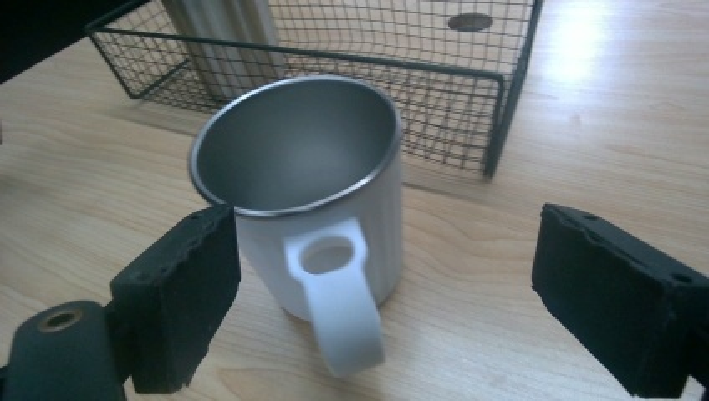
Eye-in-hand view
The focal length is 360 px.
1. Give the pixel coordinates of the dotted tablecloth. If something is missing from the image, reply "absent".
absent
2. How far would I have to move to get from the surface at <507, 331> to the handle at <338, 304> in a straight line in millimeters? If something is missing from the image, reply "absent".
Best guess: 116 mm.
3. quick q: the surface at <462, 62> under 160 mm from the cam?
No.
